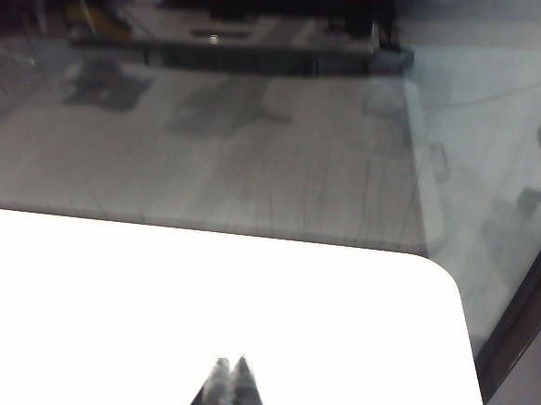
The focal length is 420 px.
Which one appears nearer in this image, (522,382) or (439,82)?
(439,82)

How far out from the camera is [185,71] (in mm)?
403

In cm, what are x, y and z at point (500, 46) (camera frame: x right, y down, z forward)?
(19.6, -13.3, 35.6)

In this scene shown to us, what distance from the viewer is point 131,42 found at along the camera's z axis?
0.391 m

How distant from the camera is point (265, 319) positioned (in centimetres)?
43.7

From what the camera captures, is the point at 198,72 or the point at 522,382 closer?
the point at 198,72

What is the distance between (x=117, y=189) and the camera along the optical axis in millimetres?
523

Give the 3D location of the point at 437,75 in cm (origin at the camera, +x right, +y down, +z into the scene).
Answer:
(15.1, -11.5, 37.8)

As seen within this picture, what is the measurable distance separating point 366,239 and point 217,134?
0.224 meters

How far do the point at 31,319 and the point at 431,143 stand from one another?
44.6cm

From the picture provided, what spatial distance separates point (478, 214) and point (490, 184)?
0.044m

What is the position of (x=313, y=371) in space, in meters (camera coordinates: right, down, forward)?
(0.041, 0.158, 0.397)

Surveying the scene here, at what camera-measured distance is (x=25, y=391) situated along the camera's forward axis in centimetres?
38.4

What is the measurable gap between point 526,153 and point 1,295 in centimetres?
56.9

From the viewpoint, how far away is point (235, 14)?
361mm

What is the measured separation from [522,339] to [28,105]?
652 mm

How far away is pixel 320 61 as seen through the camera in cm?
38.1

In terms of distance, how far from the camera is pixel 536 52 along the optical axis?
35.7 centimetres

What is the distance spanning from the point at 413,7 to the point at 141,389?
0.405 meters

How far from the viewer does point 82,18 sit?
380 millimetres

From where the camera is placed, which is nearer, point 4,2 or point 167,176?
point 4,2
